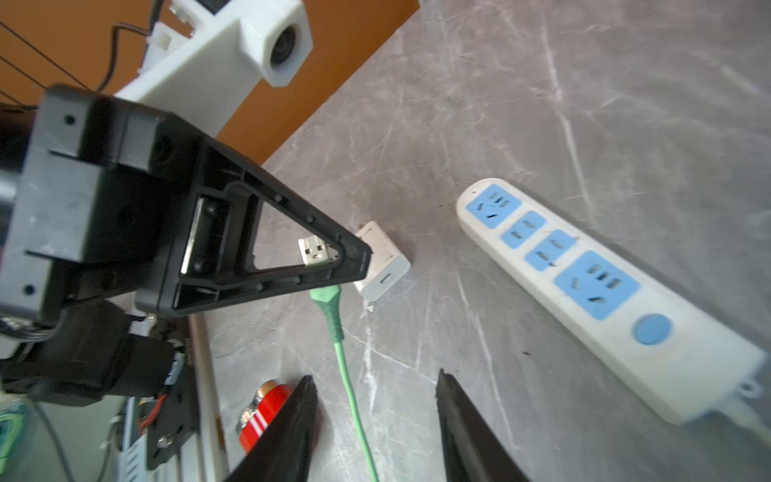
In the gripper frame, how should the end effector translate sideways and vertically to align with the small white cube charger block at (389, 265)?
right by 1.0 centimeters / down by 4.9 centimeters
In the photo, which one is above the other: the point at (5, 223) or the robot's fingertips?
the point at (5, 223)
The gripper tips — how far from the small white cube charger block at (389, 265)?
~16.1 centimeters
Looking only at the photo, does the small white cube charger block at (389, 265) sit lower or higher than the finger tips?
higher
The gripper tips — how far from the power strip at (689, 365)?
~16.8 centimeters
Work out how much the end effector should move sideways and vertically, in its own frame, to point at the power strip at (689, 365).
right by 16.1 centimeters / down by 3.1 centimeters
